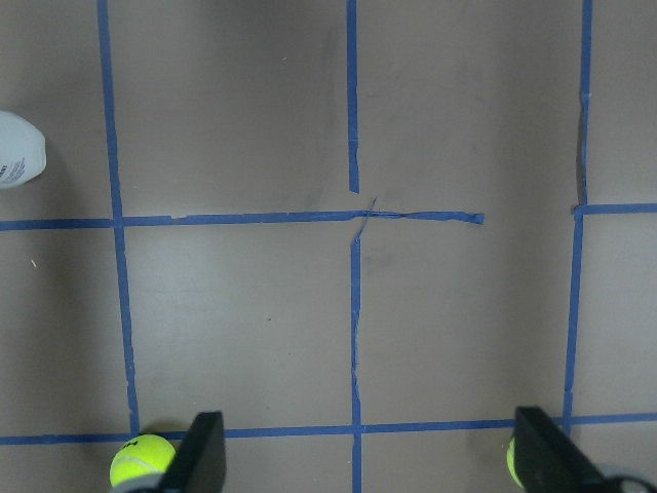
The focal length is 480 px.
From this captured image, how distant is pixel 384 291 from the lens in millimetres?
507

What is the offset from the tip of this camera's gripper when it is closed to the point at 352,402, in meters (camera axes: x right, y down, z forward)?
(0.013, 0.111, 0.363)

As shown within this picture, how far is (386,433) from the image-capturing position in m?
0.530

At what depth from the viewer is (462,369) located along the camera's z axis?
0.522 meters

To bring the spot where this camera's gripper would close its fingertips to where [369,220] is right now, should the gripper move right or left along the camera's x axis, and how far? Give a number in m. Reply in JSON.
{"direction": "right", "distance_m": 0.028}

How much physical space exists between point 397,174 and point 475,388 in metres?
0.251

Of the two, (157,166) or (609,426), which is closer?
(157,166)

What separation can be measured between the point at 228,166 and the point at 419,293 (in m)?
0.239

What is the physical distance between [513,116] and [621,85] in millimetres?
114

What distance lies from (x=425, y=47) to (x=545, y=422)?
1.389ft

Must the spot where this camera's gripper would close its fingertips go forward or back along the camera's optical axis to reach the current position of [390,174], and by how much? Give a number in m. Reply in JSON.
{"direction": "forward", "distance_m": 0.329}

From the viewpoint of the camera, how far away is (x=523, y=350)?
0.521m

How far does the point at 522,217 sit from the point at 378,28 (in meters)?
0.242

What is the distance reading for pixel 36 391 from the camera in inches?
20.11

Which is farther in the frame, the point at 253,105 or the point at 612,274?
the point at 612,274

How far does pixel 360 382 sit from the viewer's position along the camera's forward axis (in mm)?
521

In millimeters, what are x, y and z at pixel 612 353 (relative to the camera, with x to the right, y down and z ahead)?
(312, 117, 525)

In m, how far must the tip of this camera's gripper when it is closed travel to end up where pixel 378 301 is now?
0.350

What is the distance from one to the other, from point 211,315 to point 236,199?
12.6cm

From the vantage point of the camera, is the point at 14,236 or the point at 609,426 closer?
the point at 14,236

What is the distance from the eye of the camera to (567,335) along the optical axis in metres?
0.520

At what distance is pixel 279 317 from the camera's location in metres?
0.507

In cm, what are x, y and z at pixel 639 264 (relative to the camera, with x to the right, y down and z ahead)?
(33.3, 1.7, 51.2)

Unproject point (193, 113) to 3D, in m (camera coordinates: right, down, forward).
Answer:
(-0.136, -0.134, 0.475)

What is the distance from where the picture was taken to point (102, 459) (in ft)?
1.719
